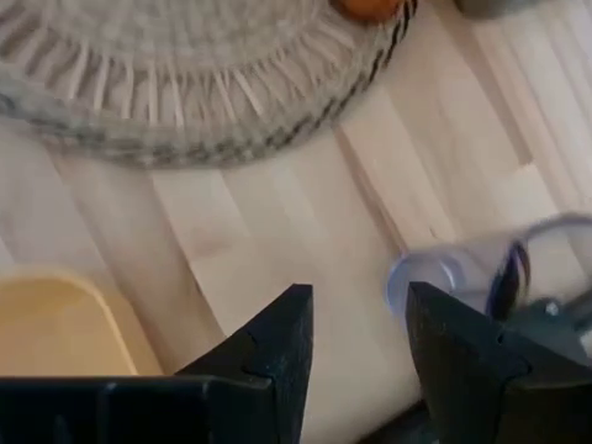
Q: Please compute the straight-line distance between the spot at pixel 579,147 and the spot at pixel 40,271. [cm] Just the number.
A: 41.8
Q: Please compute the straight-line distance between the spot at pixel 267,324 and the spot at pixel 386,339. [cm] Just the number.
A: 23.5
Q: Please compute the straight-line distance between the spot at pixel 331,270 and the spot at pixel 513,360. [cm] Just the number.
A: 22.9
Q: Camera distance of the spot at pixel 267,324? [cm] Just the number.
A: 7.8
Q: Is the spot at pixel 513,360 nearer the camera than the spot at pixel 579,147 is? True or false?
A: True
